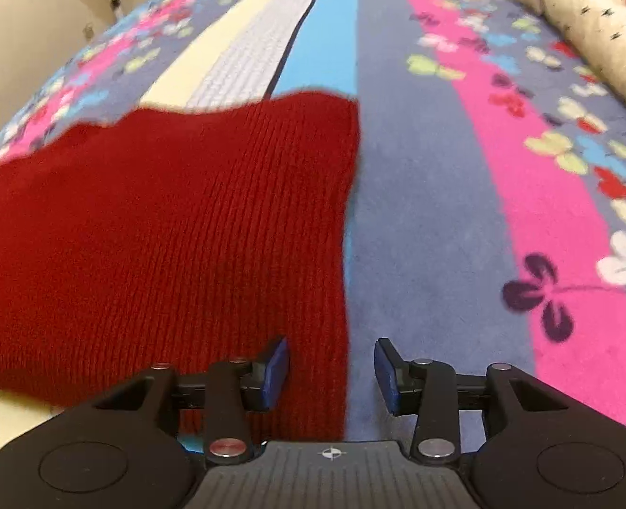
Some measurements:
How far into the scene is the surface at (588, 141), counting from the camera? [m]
0.315 m
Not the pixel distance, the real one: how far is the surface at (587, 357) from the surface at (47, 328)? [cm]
34.5 cm
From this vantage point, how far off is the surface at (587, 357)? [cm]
17.9 cm
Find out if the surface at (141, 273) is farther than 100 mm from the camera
yes
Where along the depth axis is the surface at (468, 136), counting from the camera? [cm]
31.3 cm
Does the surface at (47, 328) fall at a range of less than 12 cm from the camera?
no
